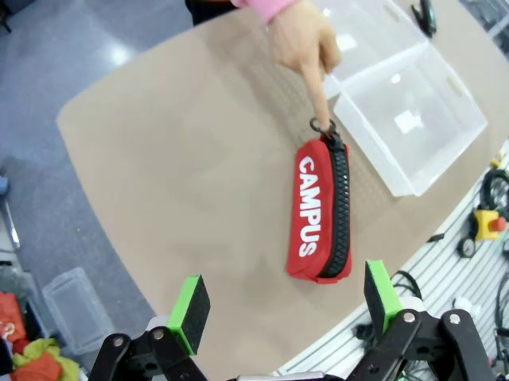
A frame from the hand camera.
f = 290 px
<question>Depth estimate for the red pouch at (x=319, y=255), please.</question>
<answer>35.4 cm.</answer>
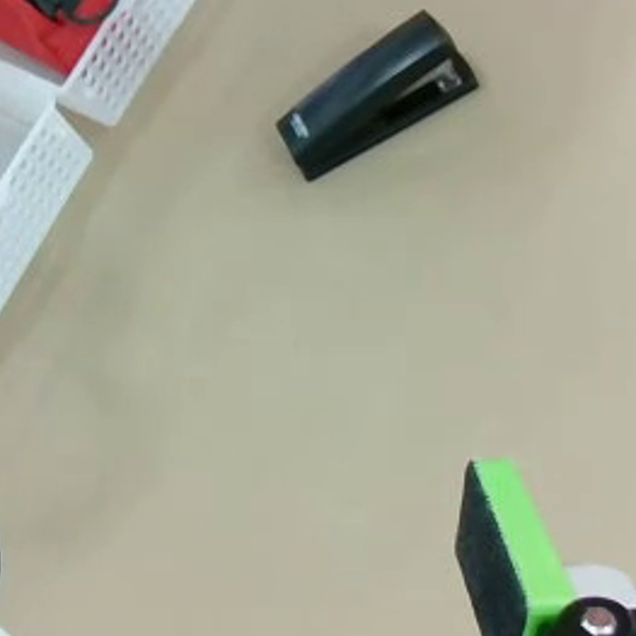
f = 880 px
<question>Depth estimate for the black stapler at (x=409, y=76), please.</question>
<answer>47.5 cm.</answer>
